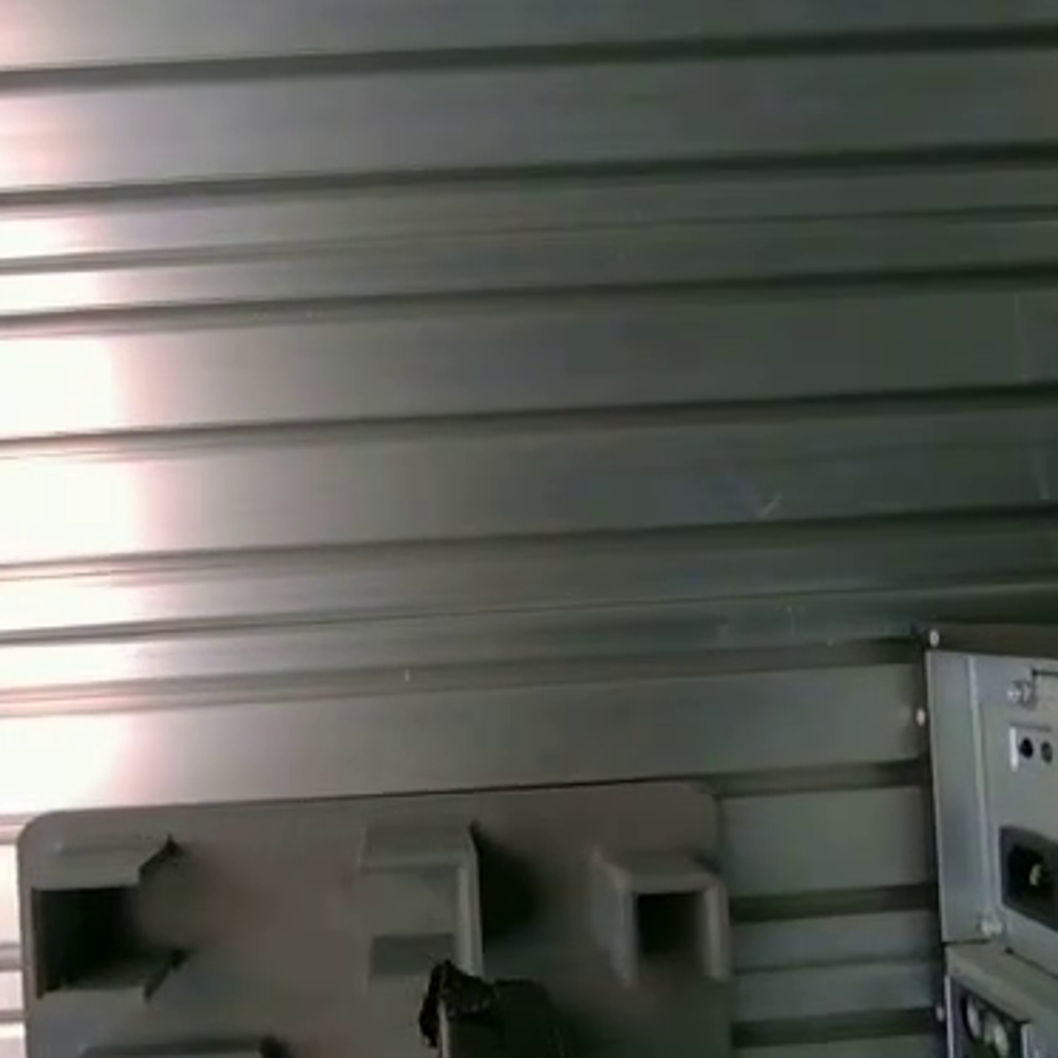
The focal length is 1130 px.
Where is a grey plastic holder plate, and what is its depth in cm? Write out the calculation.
Location: (222, 957)
Edges: (27, 1000), (726, 953)
Size in pixels = √((726 - 27)² + (1000 - 953)²) = 701 px
Physical size ≈ 19.4 cm
Distance = focal length × physical size / size in pixels = 1130 × 19.4 / 701 = 31.3 cm
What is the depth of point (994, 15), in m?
0.367
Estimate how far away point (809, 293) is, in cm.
36.5
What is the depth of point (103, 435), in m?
0.358
